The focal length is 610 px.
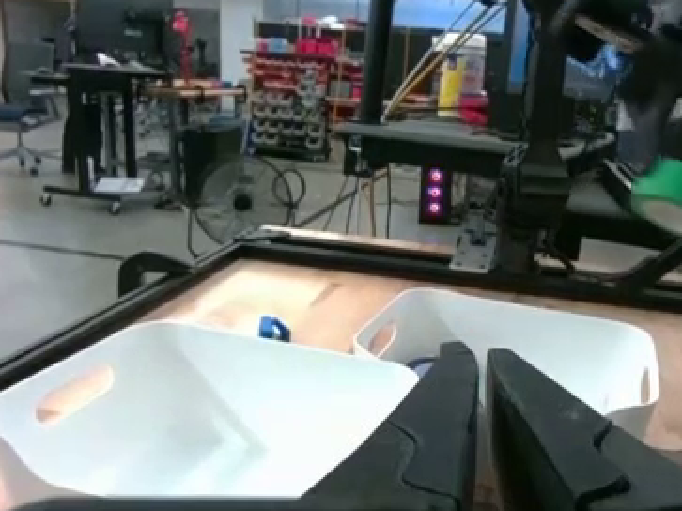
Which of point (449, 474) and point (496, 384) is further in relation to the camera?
point (496, 384)

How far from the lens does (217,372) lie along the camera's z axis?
0.417 m

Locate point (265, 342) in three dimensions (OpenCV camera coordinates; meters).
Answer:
(-0.047, 0.056, 0.400)

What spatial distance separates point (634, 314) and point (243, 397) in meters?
0.440

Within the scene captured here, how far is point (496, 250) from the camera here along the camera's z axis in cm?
73.0

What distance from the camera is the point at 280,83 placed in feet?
13.361

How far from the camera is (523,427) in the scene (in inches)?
3.00

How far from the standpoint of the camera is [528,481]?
7.4 cm

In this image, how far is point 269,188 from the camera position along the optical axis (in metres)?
3.618

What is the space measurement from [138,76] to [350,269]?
3134 millimetres

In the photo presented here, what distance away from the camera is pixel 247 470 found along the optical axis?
390 mm

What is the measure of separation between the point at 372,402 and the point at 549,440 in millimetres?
313

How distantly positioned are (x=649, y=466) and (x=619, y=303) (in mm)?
676

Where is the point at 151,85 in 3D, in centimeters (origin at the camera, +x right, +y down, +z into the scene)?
(-104.7, -95.4, 361.0)

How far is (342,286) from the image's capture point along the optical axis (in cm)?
68.1

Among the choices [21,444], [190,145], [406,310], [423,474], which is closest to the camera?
[423,474]

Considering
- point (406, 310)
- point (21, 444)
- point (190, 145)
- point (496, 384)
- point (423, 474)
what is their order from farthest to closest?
point (190, 145), point (406, 310), point (21, 444), point (496, 384), point (423, 474)

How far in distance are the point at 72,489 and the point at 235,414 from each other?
13.3cm

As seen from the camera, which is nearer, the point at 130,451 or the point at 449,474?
the point at 449,474

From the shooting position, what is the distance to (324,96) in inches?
160.18

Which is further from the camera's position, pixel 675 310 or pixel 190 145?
pixel 190 145

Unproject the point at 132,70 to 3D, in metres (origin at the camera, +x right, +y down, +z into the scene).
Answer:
(-1.105, -0.995, 3.474)

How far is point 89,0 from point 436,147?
10.218ft
